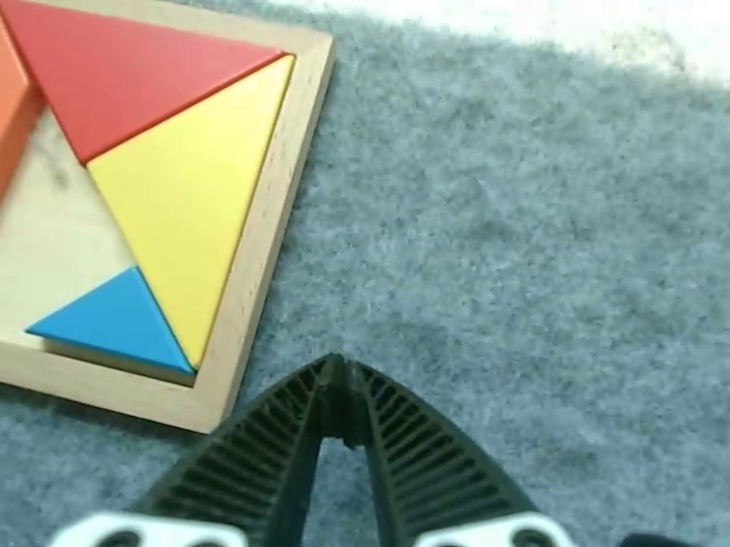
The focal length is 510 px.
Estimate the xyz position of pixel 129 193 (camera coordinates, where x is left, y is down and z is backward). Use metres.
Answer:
(0.068, -0.022, -0.140)

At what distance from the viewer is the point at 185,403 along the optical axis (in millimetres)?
130

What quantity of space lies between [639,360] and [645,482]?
0.101 ft

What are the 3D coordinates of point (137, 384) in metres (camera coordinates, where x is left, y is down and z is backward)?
(0.061, 0.028, -0.131)

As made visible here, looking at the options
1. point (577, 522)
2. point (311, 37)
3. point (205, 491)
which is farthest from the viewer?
point (311, 37)

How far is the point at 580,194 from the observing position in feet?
0.485

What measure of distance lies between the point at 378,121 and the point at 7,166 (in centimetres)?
10.7

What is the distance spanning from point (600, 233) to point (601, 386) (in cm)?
4.3

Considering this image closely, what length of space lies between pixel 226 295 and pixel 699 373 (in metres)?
0.127

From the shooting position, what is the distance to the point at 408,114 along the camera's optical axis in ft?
0.506

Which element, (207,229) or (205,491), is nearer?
(205,491)

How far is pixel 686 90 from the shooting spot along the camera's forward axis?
15.5 centimetres

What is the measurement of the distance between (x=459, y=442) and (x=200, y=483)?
46 millimetres

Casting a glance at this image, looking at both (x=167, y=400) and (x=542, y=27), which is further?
(x=542, y=27)

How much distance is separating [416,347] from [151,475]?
0.076 m

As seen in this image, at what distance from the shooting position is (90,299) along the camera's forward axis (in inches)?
5.26

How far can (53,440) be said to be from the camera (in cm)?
13.5

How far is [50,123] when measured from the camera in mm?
151

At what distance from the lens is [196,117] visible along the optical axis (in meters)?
0.145

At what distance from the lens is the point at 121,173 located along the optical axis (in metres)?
0.141

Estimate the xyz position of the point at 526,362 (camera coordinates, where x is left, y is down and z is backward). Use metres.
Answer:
(-0.040, 0.024, -0.138)

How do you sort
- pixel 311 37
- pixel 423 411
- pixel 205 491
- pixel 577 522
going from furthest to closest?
pixel 311 37
pixel 577 522
pixel 423 411
pixel 205 491
